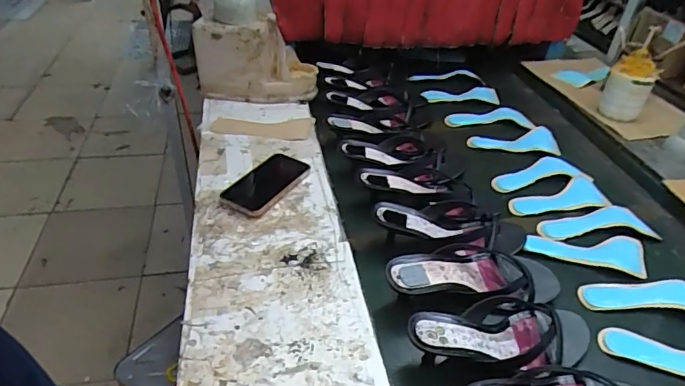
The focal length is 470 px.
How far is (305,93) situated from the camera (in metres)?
1.07

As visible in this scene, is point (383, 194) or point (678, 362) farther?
point (383, 194)

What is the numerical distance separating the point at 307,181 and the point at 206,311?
0.30 m

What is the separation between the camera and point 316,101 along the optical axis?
40.75 inches

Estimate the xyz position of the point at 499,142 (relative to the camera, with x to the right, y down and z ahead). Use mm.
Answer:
(346, -111, 1032)

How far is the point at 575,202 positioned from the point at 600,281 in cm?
19.7

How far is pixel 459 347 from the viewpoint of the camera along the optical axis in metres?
0.54

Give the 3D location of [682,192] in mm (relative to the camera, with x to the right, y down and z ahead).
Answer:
(639, -1, 875)

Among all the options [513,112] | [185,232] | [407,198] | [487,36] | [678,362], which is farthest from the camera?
[185,232]

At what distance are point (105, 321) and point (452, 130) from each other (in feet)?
3.99

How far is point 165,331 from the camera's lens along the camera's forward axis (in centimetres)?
107.9

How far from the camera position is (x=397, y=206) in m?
0.74

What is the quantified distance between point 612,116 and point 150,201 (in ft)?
5.60

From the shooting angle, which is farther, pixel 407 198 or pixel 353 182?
pixel 353 182

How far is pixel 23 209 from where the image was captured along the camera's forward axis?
6.403 ft

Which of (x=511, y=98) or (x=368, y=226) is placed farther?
(x=511, y=98)

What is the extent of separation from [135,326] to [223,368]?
1101 mm

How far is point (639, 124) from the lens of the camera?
1108 millimetres

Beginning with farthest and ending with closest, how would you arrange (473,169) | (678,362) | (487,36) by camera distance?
(487,36) → (473,169) → (678,362)

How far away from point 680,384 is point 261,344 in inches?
20.40

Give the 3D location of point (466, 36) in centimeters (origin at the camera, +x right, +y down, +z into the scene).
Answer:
(36.8, -46.2, 139.7)

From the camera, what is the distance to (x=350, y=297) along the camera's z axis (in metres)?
0.62

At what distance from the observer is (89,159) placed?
225.7cm
